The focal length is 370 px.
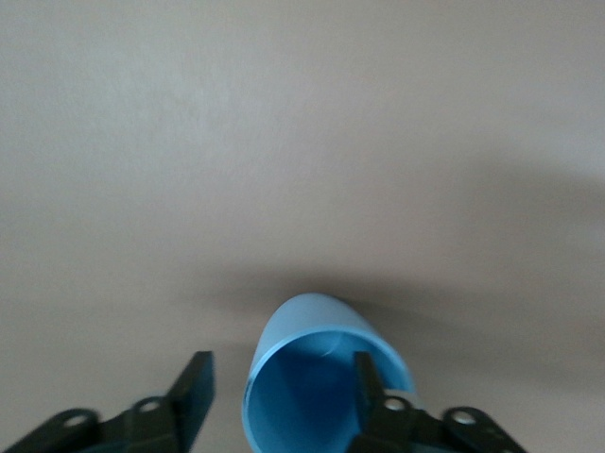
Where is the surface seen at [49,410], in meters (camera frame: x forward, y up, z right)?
(0.257, -0.127, -0.181)

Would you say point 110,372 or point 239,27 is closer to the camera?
point 239,27

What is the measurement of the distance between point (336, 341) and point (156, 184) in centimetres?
16.1

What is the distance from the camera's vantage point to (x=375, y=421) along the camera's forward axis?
0.104 meters

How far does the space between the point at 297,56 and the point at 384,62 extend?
5.9 centimetres

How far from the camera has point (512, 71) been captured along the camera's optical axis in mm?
254

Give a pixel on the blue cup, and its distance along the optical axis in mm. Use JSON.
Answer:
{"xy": [316, 326], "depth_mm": 165}

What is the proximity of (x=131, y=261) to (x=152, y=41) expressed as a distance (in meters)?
0.146

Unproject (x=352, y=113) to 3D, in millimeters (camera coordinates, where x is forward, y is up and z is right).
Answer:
(250, 80, 32)

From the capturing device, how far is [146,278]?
0.828 ft

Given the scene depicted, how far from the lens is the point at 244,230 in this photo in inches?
10.01

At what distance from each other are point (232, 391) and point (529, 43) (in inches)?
12.80

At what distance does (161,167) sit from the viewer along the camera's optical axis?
9.61 inches

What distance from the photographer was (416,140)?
25.6 cm

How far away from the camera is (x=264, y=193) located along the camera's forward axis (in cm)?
25.2

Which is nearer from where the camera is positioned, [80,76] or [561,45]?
[80,76]

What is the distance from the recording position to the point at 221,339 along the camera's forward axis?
0.262 meters

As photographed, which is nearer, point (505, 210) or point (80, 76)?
point (80, 76)
